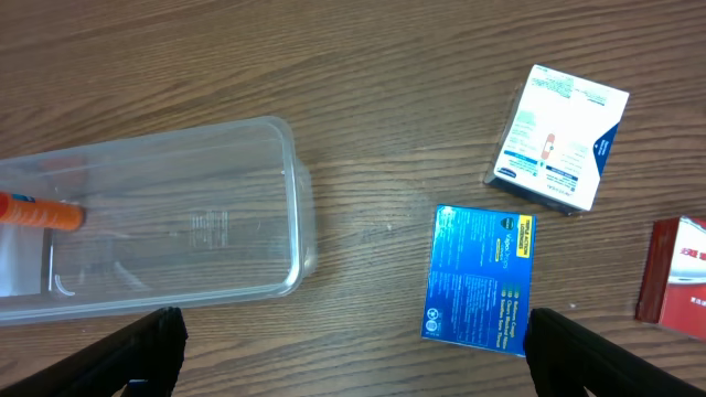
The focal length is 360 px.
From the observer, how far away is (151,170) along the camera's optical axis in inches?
14.63

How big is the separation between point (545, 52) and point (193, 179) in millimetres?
379

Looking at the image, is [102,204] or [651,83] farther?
[102,204]

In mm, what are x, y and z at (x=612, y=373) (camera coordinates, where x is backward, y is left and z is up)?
(-64, -47, -32)

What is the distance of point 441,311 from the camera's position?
292 mm

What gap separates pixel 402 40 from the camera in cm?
37.2

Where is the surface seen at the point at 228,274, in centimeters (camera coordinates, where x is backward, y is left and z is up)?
(-35.4, 12.0, -7.6)

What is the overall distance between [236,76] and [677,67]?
432 millimetres

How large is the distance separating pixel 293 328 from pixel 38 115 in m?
0.402

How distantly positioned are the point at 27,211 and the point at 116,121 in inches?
5.06

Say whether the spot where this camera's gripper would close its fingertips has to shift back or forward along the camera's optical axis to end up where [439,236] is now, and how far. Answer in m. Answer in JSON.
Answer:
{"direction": "forward", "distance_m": 0.209}

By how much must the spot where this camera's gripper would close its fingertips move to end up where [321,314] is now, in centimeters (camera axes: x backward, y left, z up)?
(-23.9, 2.6, -7.5)

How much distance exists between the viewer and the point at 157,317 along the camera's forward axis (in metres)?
0.084

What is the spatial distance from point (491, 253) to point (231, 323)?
24.9 centimetres

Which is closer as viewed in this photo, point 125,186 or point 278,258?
point 278,258

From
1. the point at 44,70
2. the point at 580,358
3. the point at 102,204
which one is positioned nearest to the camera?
the point at 580,358

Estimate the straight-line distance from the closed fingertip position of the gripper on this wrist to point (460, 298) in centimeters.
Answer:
22.2

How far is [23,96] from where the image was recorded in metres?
0.435

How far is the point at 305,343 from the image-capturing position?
332 mm

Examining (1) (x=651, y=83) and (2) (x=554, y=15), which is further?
(2) (x=554, y=15)

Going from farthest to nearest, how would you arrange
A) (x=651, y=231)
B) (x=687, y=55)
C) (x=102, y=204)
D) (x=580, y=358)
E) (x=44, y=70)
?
(x=44, y=70)
(x=102, y=204)
(x=687, y=55)
(x=651, y=231)
(x=580, y=358)

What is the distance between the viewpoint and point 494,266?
29.1 cm

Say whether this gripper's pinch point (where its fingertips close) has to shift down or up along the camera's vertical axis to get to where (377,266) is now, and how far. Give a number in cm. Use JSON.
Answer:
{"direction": "down", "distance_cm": 3.0}

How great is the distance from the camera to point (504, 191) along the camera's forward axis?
0.327m

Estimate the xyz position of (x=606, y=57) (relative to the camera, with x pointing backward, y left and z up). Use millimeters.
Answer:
(-337, -244, 132)

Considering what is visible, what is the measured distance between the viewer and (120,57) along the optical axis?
423 millimetres

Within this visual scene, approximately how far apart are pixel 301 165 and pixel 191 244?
13.9 centimetres
